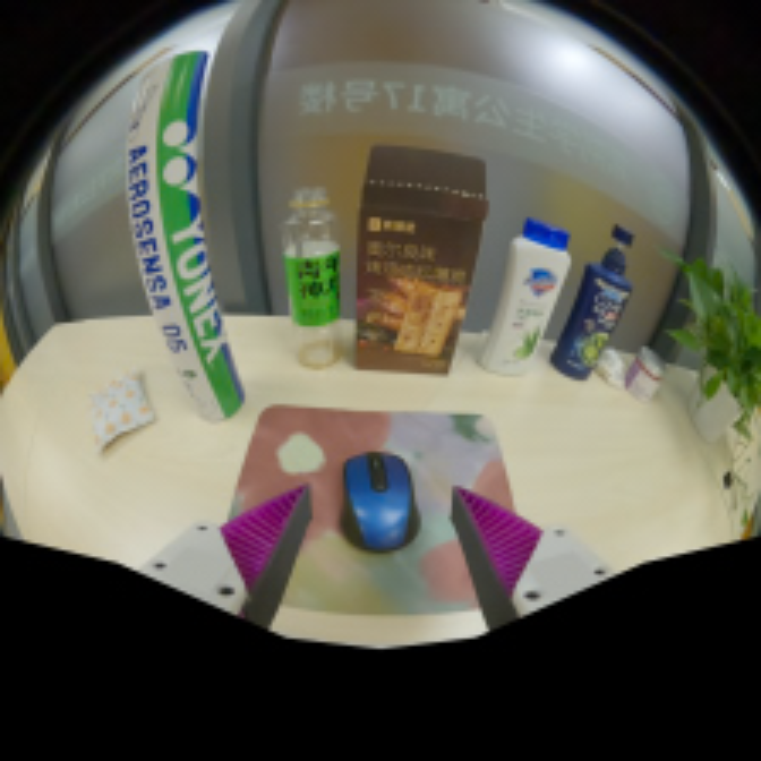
**Question:** Is the breadth of the blue mouse smaller than 7 cm? Answer yes or no.
**Answer:** yes

